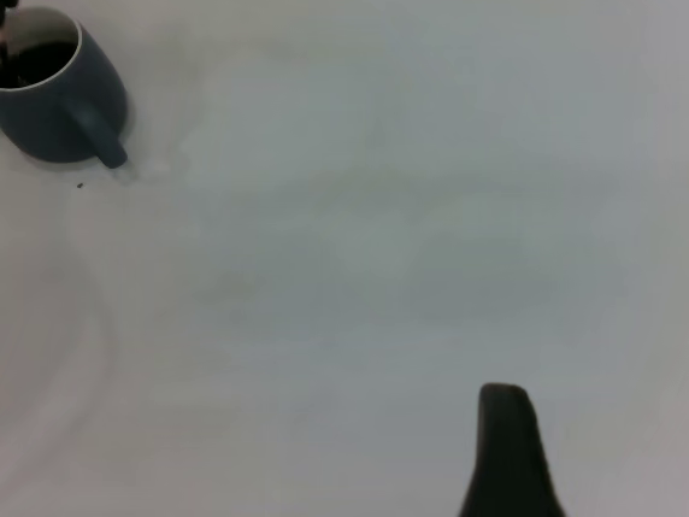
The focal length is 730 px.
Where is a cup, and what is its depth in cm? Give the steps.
Position in the image: (65, 118)
Opposite edges: (62, 161), (66, 16)
Size in the image = √((66 − 62)² + (161 − 16)²) = 145 px
Physical size ≈ 10.6 cm
Depth = focal length × physical size / size in the image = 730 × 10.6 / 145 = 53.4 cm
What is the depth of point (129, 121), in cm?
58.1
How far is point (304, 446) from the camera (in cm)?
46.1
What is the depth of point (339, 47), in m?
0.618
